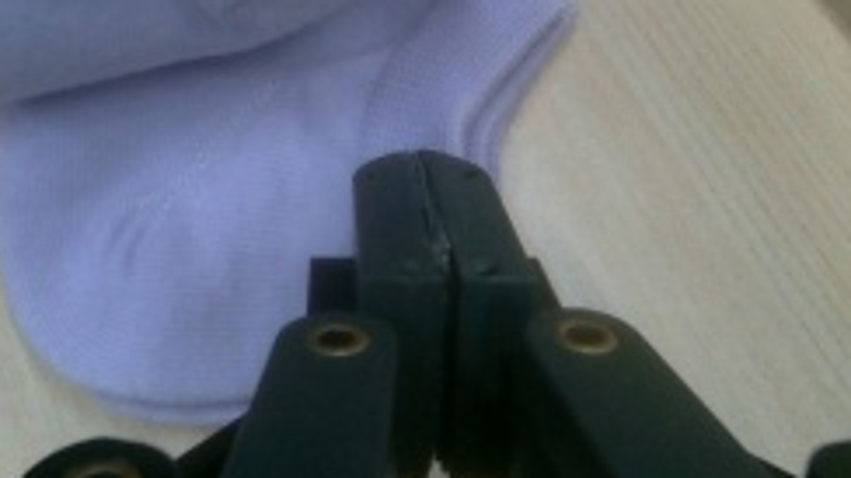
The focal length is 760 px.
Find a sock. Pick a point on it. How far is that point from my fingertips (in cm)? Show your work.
Where the fingertips would meet: at (403, 208), depth ~ 11.2 cm
Sock: at (172, 169), depth ~ 12.5 cm
Ahead = object depth - fingertip depth = 12.5 - 11.2 = 1.3 cm
Right of the fingertips ~ -3.7 cm
Down from the fingertips ~ -0.6 cm
Total distance = sqrt(ahead**2 + right**2 + down**2) = sqrt(1.3**2 + (-3.7)**2 + (-0.6)**2) = 4.0 cm
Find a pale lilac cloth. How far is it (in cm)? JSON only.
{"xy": [183, 109], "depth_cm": 12.8}
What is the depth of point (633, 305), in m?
0.116
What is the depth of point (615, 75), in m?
0.132
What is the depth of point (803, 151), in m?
0.126
